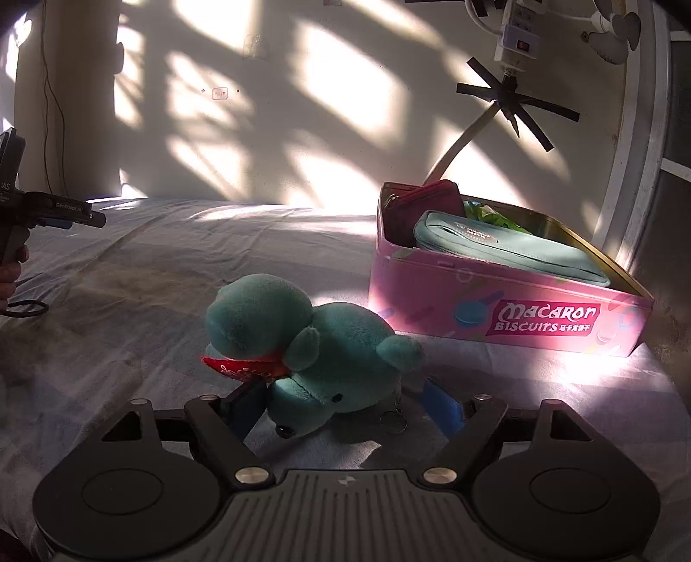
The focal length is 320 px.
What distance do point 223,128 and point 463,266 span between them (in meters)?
0.511

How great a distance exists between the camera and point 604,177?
42.7cm

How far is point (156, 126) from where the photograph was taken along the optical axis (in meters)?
0.496

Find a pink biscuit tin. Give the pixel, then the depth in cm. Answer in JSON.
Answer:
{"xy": [496, 311], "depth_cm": 23.5}

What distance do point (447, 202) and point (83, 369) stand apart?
15.67 inches

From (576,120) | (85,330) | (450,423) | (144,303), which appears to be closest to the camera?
(450,423)

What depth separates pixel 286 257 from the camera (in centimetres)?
35.5

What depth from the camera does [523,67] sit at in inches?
13.55

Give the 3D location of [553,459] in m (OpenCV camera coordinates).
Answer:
(0.045, 0.034, 0.055)

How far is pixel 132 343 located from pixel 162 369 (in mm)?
46

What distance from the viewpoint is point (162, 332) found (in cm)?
22.6

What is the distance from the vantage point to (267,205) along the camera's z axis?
0.547m

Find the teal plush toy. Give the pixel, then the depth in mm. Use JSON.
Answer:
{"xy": [319, 350], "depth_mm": 130}

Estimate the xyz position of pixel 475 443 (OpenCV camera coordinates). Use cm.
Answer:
(3.0, 3.3, 6.7)

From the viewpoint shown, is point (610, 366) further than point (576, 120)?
No

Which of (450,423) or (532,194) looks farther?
(532,194)

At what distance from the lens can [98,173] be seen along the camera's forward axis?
1.837 feet

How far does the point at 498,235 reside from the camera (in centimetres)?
31.2

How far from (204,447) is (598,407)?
0.266 meters
